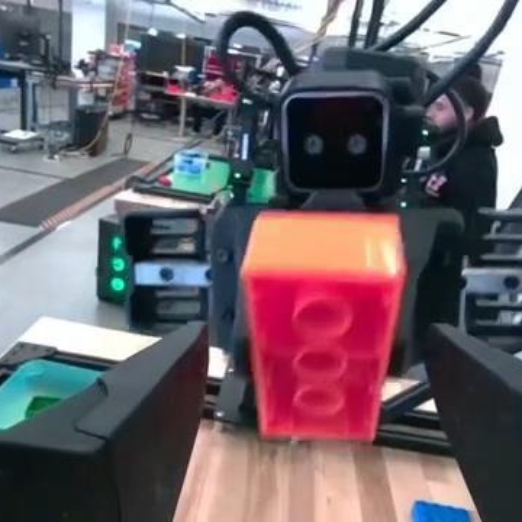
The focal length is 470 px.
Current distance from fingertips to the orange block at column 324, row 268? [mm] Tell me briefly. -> It's 23 millimeters.
